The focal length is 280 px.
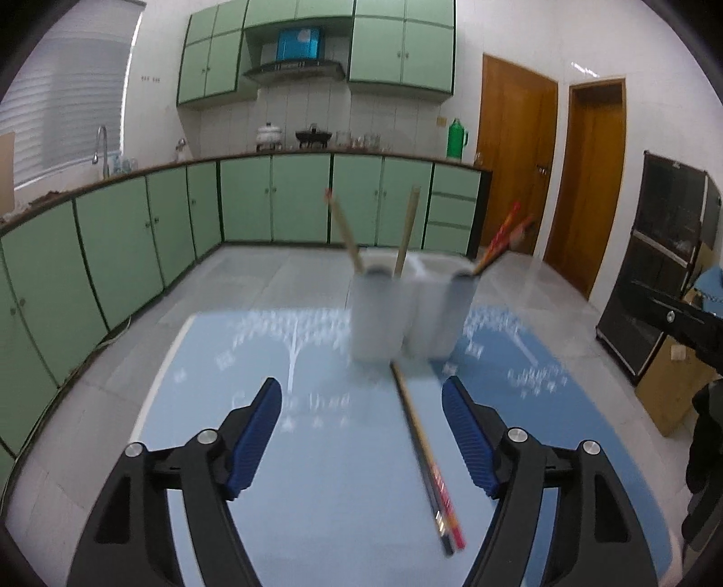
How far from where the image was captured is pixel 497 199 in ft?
7.698

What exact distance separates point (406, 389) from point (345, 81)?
8.607 ft

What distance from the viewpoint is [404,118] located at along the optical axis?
2.030m

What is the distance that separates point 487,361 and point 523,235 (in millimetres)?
185

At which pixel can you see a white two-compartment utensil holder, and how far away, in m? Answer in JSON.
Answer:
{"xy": [407, 312], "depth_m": 0.314}

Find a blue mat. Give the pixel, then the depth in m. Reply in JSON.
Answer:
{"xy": [339, 452], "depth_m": 0.235}

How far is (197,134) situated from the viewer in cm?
201.5

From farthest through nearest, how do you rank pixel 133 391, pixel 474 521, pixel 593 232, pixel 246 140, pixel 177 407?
pixel 246 140
pixel 593 232
pixel 133 391
pixel 177 407
pixel 474 521

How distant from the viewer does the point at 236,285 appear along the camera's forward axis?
5.137 feet

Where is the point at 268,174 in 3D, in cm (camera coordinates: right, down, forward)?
(-70.9, -100.4, 185.3)

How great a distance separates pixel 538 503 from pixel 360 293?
262 millimetres

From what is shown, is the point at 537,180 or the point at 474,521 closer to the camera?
the point at 474,521

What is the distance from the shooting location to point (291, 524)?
0.546 ft

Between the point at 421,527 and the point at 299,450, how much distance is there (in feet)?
0.433

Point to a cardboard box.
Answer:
(673, 389)

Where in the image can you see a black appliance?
[669, 262]

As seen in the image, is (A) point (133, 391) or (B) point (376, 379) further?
(A) point (133, 391)

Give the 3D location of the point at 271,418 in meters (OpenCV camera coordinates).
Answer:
(-0.036, 0.045, 0.102)

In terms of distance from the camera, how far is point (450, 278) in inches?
11.48

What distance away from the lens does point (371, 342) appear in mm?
330

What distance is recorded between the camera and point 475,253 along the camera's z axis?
6.905 feet
